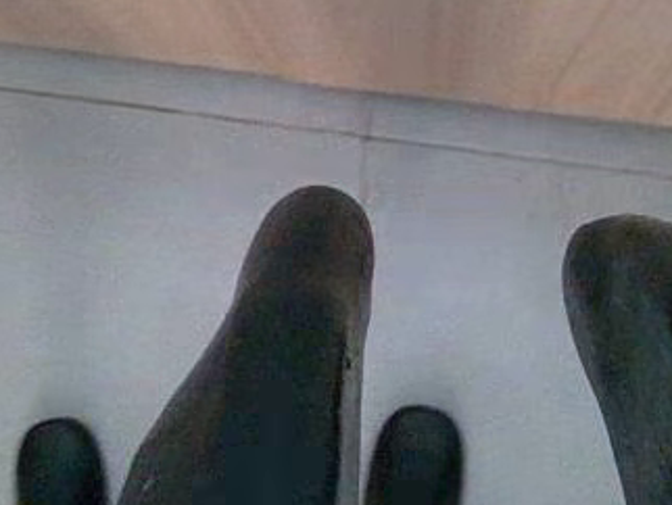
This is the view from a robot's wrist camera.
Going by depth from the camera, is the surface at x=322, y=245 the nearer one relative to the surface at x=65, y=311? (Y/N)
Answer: Y.
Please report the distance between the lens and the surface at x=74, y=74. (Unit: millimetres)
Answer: 711
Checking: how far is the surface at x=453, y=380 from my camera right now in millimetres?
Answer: 648
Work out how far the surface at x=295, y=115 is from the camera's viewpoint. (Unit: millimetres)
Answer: 684
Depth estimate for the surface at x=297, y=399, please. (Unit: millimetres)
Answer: 64
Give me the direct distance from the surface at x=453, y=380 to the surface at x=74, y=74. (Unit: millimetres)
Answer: 410
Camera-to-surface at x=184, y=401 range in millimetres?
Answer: 66
